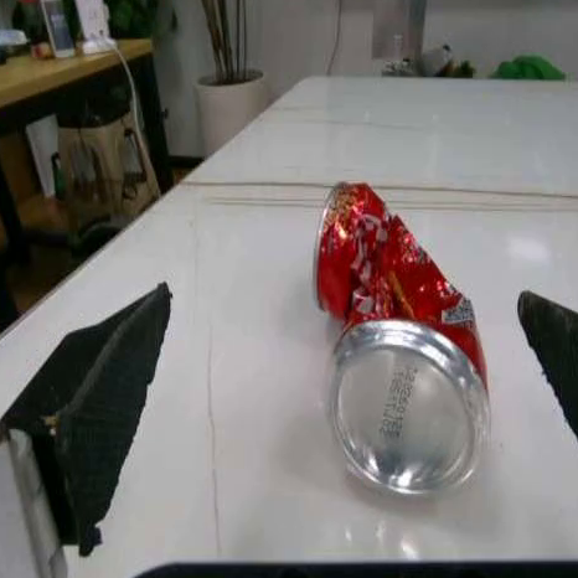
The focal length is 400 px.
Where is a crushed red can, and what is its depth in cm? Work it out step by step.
Location: (409, 396)
Endpoints: (337, 344), (476, 327)
Span in the image = √((476 − 337)² + (344 − 327)²) = 140 px
Real span ≈ 4.7 cm
Distance = focal length × real span ÷ span in the image = 400 × 4.7 ÷ 140 = 13.4 cm
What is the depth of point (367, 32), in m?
2.117
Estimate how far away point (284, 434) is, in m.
0.171
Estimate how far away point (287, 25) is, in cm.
223.3
